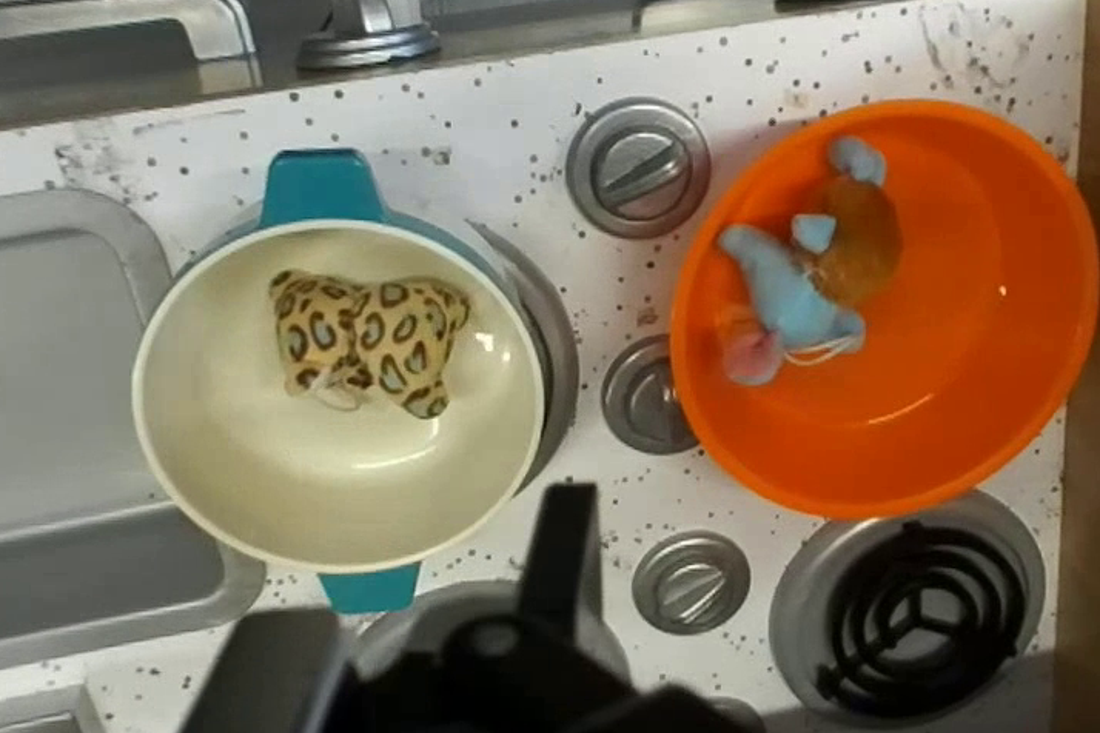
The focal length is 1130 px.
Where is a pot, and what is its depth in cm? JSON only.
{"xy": [352, 498], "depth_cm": 42.3}
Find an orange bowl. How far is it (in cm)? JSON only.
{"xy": [983, 327], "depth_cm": 45.3}
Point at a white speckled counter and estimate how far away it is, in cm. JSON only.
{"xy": [490, 134], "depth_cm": 41.5}
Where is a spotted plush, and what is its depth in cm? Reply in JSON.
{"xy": [375, 334], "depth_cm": 41.2}
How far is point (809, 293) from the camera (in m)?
0.43
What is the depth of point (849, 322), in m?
0.45
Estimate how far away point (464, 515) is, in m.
0.41
